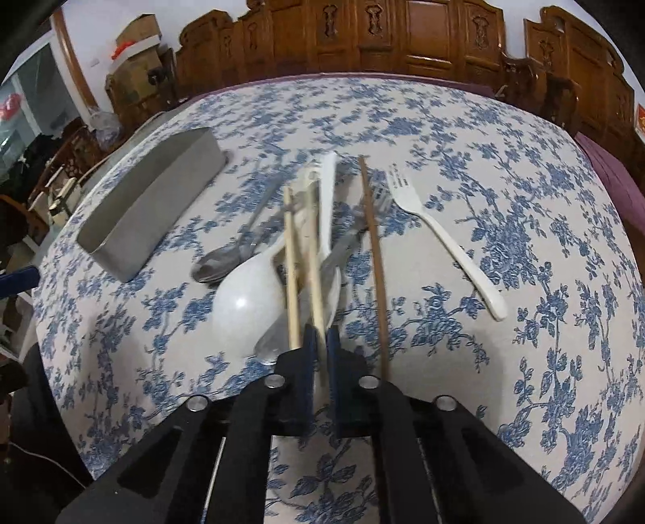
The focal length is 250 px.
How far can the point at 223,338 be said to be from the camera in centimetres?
14.7

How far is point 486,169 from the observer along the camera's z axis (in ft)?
0.684

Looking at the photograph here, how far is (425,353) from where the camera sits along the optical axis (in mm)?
129

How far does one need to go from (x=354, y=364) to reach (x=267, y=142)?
30.9cm

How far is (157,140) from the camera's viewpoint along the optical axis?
1.559ft

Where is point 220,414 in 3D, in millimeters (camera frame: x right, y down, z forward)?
(-33, 47, 68)

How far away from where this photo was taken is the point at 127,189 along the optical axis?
255 millimetres

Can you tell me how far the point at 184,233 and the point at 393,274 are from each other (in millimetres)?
202

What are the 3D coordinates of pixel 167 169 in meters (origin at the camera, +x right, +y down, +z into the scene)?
(-0.160, -0.106, 0.206)

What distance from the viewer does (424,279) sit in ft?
0.508

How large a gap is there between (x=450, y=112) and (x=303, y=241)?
34.2cm

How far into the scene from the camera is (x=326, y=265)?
0.157 metres

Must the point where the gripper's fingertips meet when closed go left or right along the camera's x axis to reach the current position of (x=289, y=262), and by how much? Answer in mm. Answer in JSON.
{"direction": "left", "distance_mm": 21}

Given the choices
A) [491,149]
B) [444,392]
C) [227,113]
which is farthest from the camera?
[227,113]

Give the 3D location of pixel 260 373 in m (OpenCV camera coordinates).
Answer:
(-0.037, 0.061, 0.138)

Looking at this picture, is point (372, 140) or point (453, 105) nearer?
point (372, 140)

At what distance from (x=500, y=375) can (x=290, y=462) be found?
0.132 m

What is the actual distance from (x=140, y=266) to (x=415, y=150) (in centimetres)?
31.9

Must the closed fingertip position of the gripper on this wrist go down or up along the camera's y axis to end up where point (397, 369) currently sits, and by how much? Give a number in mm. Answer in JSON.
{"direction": "down", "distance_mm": 18}

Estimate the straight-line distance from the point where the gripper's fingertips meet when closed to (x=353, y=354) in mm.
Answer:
35

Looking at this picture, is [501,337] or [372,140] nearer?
[501,337]

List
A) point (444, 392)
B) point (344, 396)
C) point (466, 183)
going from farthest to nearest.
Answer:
point (466, 183) > point (444, 392) > point (344, 396)

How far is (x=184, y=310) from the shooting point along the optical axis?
0.172 meters

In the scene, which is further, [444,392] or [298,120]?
[298,120]

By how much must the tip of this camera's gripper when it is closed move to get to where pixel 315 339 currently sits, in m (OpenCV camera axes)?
(-0.004, -0.005, -0.016)

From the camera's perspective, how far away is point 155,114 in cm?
124.3

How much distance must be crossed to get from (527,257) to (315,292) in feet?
0.557
